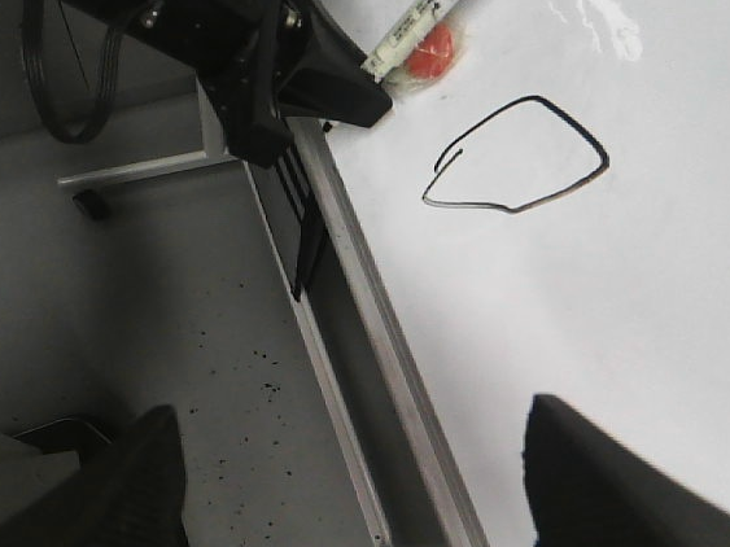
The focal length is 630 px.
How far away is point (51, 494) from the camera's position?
3.21 inches

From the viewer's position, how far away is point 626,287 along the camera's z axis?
26.0cm

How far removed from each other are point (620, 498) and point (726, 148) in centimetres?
20.4

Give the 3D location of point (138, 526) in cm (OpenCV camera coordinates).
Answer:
(-3.2, 3.6, 9.1)

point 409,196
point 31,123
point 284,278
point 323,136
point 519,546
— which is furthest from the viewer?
point 31,123

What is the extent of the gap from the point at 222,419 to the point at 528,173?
98.2cm

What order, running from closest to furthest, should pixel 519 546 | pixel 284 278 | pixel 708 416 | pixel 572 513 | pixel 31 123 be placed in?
1. pixel 572 513
2. pixel 708 416
3. pixel 519 546
4. pixel 284 278
5. pixel 31 123

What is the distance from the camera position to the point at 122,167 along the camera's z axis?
1241 mm

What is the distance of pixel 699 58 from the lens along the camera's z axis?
9.79 inches

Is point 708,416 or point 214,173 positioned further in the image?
point 214,173

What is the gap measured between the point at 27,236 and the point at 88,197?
0.141m

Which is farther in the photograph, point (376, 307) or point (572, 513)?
point (376, 307)

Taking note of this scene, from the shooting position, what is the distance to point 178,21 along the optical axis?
250mm

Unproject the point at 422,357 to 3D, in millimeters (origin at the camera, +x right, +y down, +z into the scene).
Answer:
(29, 43, 323)

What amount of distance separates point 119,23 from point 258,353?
1.008m

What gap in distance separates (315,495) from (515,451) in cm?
90.4

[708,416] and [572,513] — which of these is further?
[708,416]

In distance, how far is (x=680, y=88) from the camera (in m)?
0.252

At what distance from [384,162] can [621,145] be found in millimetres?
124

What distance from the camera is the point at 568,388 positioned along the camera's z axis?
27.4 centimetres

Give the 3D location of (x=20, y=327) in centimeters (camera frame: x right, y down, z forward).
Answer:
(-64.7, 10.1, 119.4)

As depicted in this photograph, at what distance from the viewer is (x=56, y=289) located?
4.025ft

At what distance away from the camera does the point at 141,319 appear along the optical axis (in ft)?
4.007
